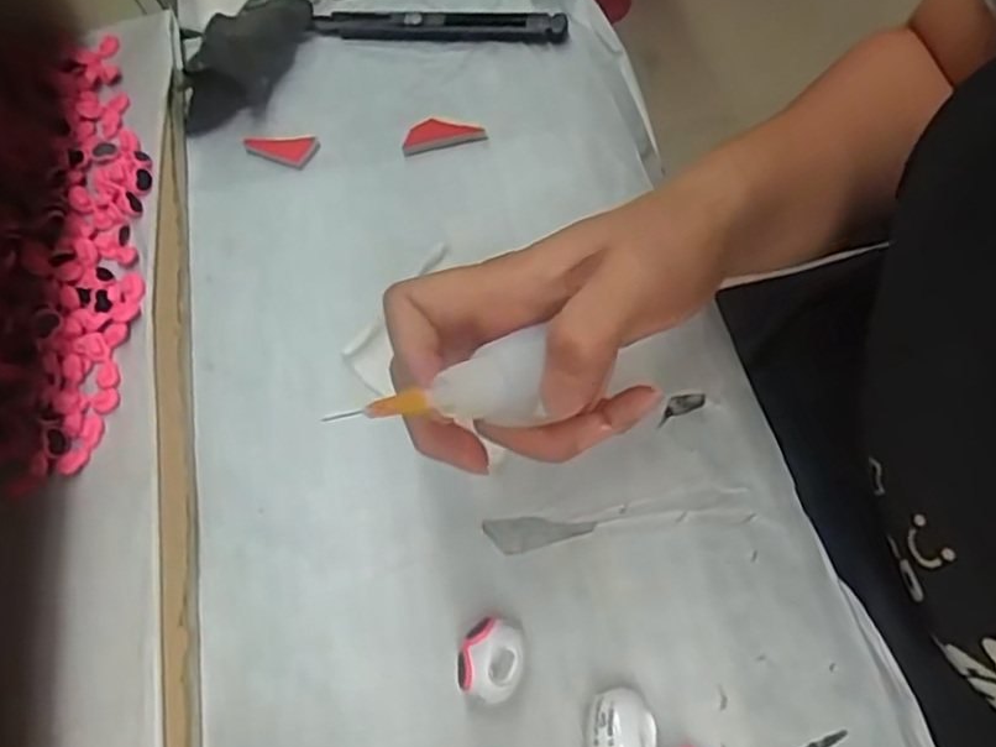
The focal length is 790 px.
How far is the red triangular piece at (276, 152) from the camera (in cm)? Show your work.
Edges: (244, 147), (319, 144)
True size ≈ 3.6 cm
Size in the image = √((319 − 244)² + (147 − 144)²) = 75 px
Depth = focal length × true size / size in the image = 790 × 3.6 / 75 = 37.9 cm
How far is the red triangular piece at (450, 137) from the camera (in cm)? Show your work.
Edges: (402, 147), (485, 129)
True size ≈ 4.0 cm
Size in the image = √((485 − 402)² + (147 − 129)²) = 85 px
Depth = focal length × true size / size in the image = 790 × 4.0 / 85 = 37.2 cm
